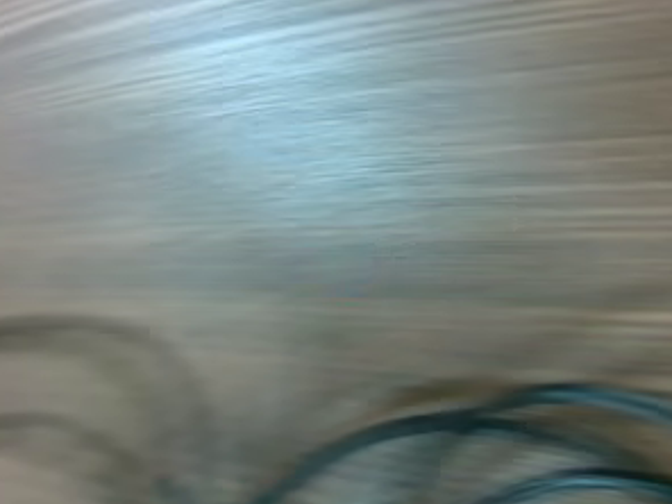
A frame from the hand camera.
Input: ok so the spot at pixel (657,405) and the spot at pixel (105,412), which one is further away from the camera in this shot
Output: The spot at pixel (105,412)
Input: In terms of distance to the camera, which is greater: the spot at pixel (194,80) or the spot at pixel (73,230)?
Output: The spot at pixel (73,230)
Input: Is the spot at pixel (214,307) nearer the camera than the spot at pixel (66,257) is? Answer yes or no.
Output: Yes
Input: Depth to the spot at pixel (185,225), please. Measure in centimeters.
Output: 20 cm
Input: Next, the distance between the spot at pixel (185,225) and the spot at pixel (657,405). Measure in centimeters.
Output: 13 cm
